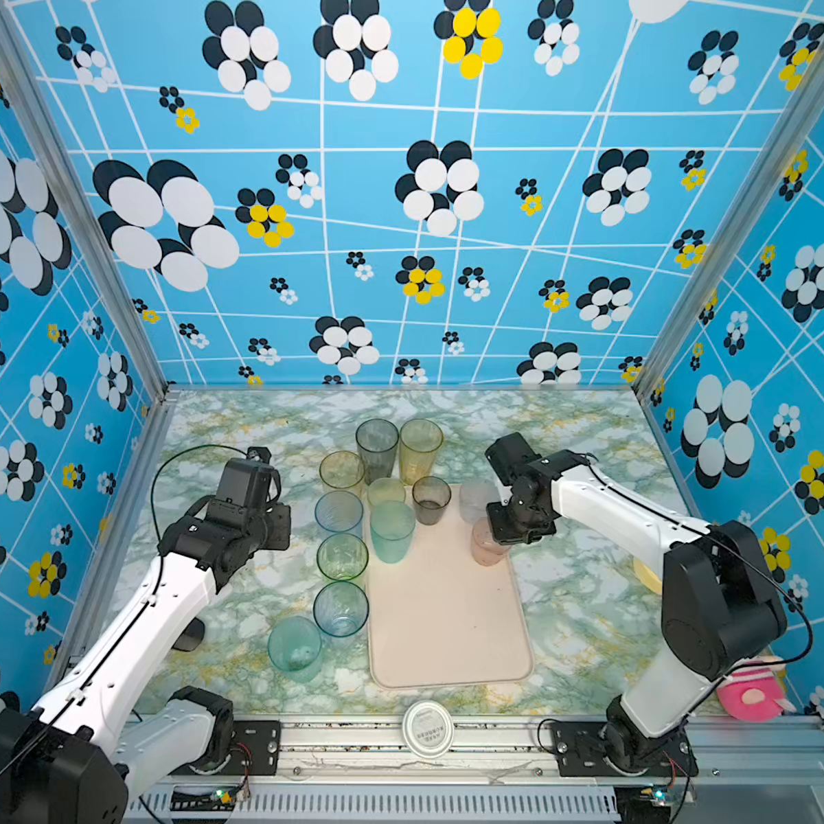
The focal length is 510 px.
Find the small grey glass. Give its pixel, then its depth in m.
(431, 493), 0.996 m
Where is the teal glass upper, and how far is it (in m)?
(393, 530), 0.870 m
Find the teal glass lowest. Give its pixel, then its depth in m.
(296, 647), 0.844 m
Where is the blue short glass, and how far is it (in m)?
(336, 511), 0.933 m
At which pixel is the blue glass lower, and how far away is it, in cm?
(340, 613), 85.8 cm
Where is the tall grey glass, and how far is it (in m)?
(376, 450), 0.951 m
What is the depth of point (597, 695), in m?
0.80
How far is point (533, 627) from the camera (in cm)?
86.8
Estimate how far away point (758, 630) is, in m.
0.47
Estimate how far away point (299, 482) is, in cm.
106.2
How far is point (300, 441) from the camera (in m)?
1.13
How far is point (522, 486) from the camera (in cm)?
68.3
